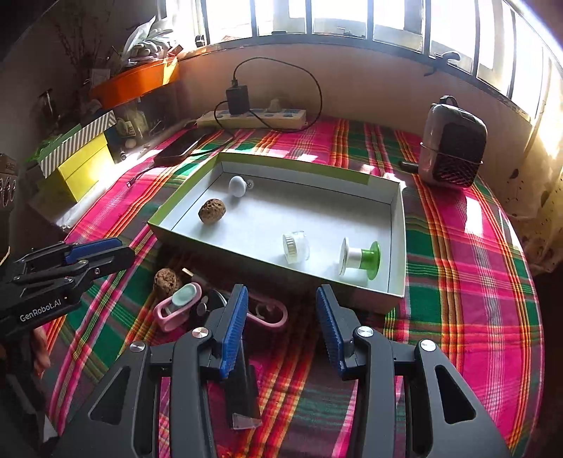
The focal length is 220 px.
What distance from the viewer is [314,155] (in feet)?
1.08

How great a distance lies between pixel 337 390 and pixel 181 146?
443 mm

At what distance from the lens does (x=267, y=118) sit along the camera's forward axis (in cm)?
40.8

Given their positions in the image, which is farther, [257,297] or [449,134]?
[449,134]

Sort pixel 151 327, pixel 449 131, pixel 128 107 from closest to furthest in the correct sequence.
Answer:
1. pixel 151 327
2. pixel 449 131
3. pixel 128 107

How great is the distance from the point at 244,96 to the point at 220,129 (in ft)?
0.32

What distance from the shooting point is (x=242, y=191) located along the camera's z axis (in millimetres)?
251

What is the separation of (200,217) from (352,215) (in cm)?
16.8

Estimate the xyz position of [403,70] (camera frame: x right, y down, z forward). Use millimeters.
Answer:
(282, -377, 322)

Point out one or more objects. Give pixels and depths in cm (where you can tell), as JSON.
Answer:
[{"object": "small heater", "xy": [452, 155], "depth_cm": 22.2}, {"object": "white-and-green spool", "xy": [359, 256], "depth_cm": 16.7}, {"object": "small clear jar", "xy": [295, 247]}]

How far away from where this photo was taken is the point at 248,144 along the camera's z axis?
14.35 inches

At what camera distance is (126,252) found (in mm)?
139

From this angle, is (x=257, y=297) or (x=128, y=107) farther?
(x=128, y=107)

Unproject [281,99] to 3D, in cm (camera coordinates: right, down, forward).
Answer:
(0.4, -32.9, 44.7)

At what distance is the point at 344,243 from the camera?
0.17 meters

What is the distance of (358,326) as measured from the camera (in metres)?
0.08

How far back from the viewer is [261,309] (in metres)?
0.16

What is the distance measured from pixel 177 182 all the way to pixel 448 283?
38.1 cm
